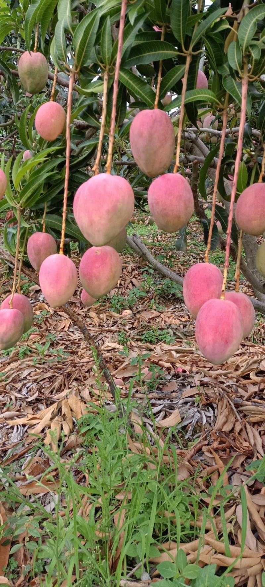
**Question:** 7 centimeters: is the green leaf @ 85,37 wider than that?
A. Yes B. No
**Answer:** B

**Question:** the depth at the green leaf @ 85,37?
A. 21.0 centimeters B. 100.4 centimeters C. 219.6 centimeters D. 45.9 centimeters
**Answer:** B

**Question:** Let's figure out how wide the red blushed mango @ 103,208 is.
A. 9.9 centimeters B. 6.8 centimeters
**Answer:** A

